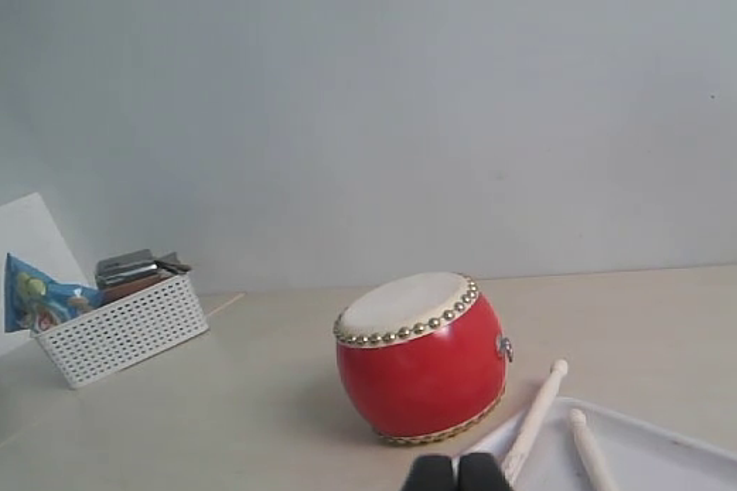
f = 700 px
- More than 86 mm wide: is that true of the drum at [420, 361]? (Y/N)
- Y
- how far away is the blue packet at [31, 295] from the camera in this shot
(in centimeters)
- Its depth is about 94.7 cm.
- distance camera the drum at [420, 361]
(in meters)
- Roughly 0.517 m.
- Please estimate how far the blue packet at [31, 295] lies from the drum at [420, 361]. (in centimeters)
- About 69.2 cm, straight-line.
